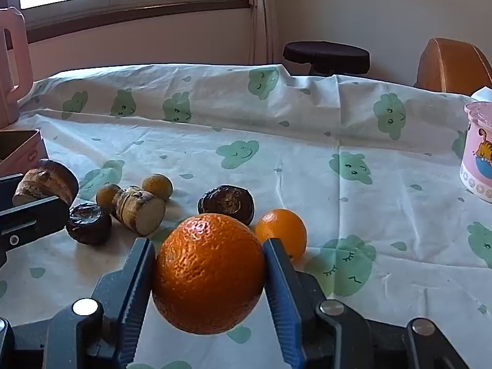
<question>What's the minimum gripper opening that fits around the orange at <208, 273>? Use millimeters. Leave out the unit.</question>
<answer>38</answer>
